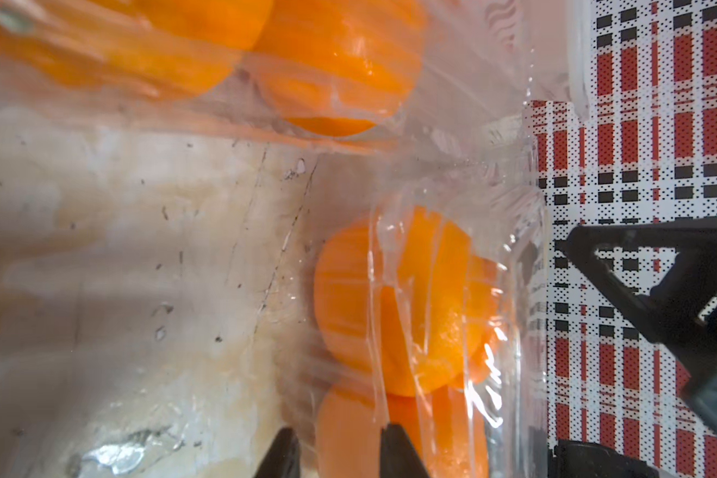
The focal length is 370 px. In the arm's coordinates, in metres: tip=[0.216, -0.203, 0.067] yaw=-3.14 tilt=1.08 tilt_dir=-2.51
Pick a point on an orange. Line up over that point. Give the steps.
Orange: at (334, 64)
Where the gripper would land: (203, 403)
Error right in the image ≈ 0.009 m
Error up in the image ≈ 0.103 m
Image right, in the arm's axes = (cos(yaw), sin(yaw)) = (cos(-3.14), sin(-3.14)) = (-1.000, -0.002)
Image up, in the arm's axes = (-sin(yaw), cos(yaw)) = (0.002, -1.000)
Move = error right × image right + error up × image up = 0.009 × (-1.000, -0.002) + 0.103 × (0.002, -1.000) = (-0.009, -0.103) m
Goal = tip + move = (0.216, -0.203) + (-0.009, -0.103) = (0.207, -0.306) m
Length of the move = √((-0.009)² + (-0.103)²) = 0.103 m
Lined up already (within 0.02 m)? 0.103 ≥ 0.02, so no
